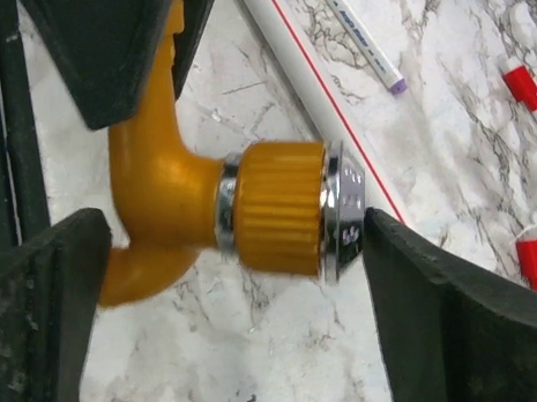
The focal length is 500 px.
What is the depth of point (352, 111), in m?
0.35
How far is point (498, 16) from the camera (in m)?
0.39
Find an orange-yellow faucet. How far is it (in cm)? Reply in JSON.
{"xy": [267, 203], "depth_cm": 12.1}
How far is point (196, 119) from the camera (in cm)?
33.2
